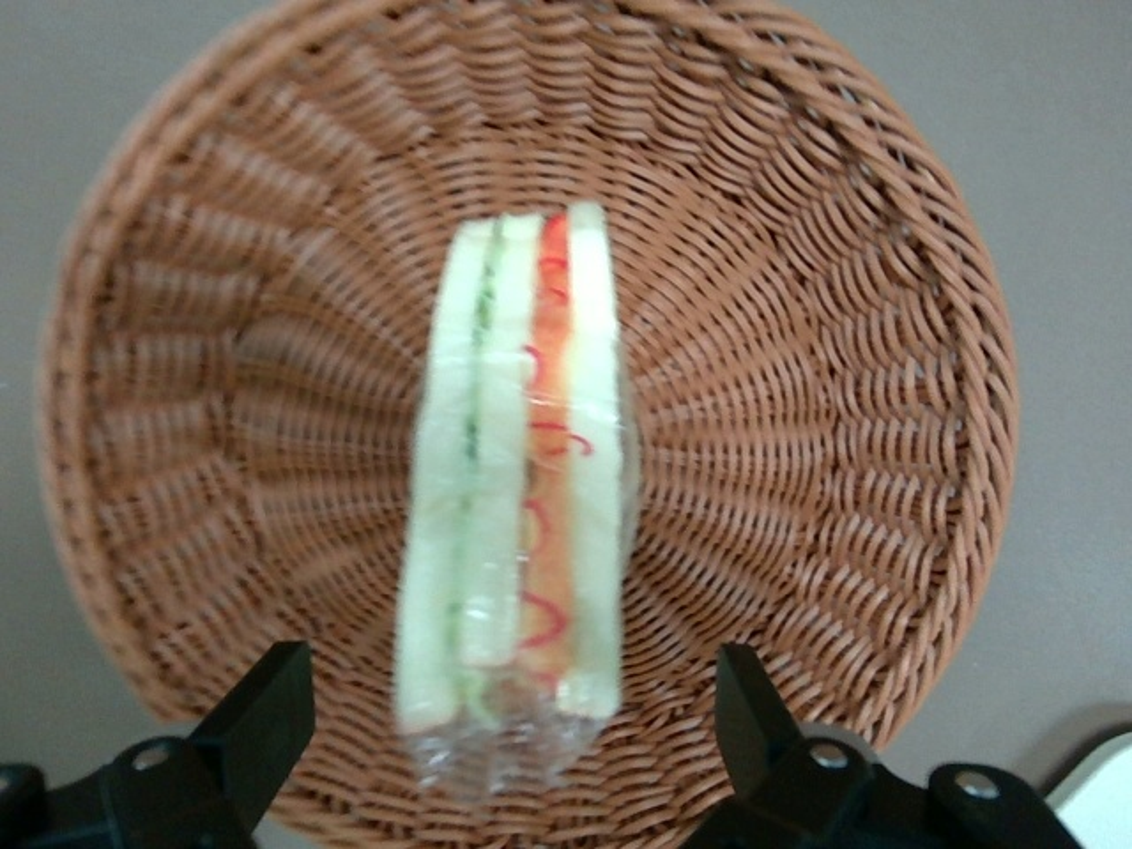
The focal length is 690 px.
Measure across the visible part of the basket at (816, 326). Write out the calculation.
Physical span ≈ 29.3 cm
Edges: (43, 423), (1016, 423)
Span in the image = 1016 - 43 = 973 px
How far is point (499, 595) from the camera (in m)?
0.151
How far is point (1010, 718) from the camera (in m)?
0.288
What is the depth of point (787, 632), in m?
0.254
